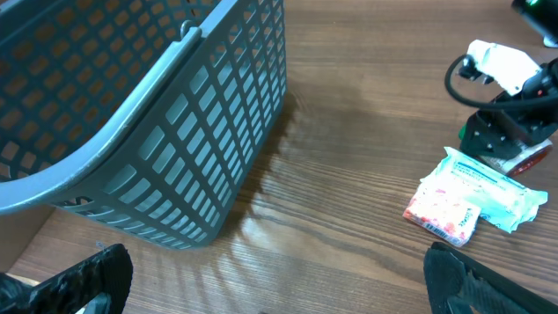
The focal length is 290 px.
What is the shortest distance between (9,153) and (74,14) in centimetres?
20.5

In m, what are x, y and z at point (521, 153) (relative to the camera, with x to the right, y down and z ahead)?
(0.293, -0.004, 0.339)

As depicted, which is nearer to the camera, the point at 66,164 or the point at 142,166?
the point at 66,164

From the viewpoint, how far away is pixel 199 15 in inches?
19.96

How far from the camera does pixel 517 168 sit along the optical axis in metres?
0.369

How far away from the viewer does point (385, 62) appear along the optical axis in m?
0.573

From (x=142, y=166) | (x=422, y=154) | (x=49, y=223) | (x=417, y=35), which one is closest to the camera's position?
(x=142, y=166)

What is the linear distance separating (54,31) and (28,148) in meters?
0.158

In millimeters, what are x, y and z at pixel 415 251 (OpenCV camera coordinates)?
(177, 123, 365)

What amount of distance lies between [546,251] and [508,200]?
0.075m

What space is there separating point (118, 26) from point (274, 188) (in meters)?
0.357

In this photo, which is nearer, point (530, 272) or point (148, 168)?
point (148, 168)

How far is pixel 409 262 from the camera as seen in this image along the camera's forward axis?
1.181 feet

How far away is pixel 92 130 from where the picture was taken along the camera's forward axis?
44.7 cm

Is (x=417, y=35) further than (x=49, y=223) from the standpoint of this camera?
Yes

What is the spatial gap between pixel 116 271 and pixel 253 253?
0.335 m

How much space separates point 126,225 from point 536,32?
29.96 inches

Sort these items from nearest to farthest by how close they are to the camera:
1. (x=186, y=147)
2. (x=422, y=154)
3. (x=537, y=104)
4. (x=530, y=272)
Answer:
(x=186, y=147) < (x=537, y=104) < (x=530, y=272) < (x=422, y=154)

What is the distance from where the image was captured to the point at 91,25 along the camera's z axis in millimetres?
416

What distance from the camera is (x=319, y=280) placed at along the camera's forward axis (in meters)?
0.368

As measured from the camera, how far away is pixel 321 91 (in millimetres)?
558

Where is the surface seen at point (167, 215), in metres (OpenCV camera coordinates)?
(-0.110, 0.058, 0.281)

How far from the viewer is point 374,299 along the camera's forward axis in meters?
0.344
